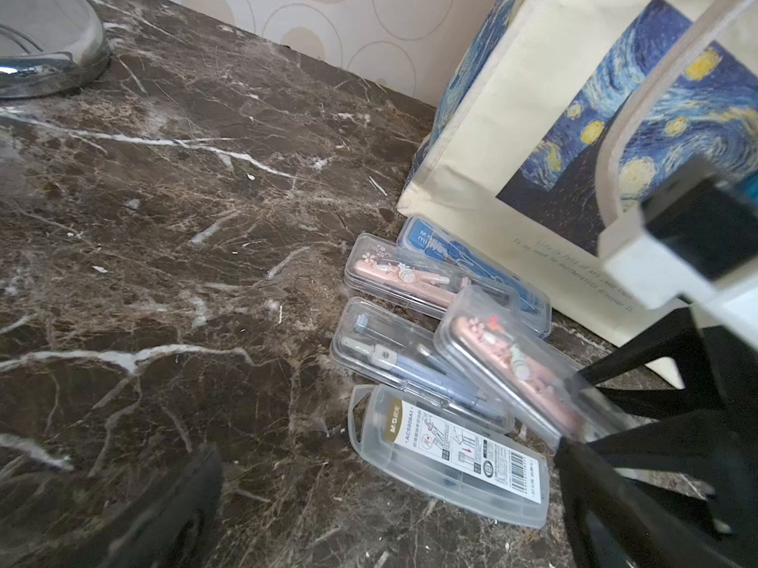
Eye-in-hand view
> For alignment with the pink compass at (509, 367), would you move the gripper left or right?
Going by the photo, right.
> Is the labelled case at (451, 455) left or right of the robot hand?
Going by the photo, right.
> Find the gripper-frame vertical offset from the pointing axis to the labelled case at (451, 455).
It's 9.4 cm down.
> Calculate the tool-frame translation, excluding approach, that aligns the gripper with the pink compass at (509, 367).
Move 6.7 cm right and 4.0 cm down.
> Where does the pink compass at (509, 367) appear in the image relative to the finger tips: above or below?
In the image, the pink compass at (509, 367) is above the finger tips.
